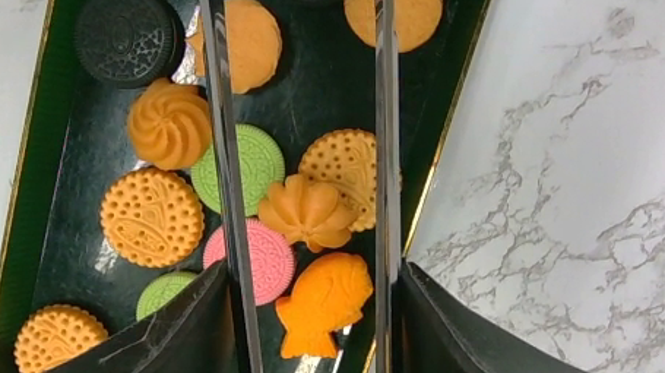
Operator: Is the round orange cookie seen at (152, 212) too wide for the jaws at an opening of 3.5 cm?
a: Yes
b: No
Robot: a: Yes
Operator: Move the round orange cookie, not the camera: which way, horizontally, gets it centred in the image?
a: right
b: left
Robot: a: right
